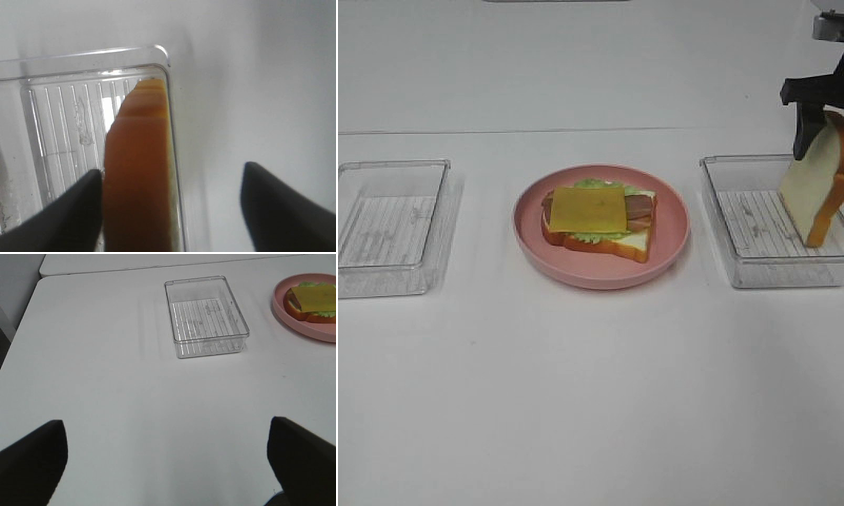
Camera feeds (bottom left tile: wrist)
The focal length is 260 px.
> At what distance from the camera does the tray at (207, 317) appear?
55.6 cm or so.
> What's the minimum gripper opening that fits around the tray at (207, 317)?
My estimate is 14.3 cm.
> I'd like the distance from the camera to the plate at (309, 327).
Around 48.1 cm.
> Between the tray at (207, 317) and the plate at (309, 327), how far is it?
19.4 cm or so.
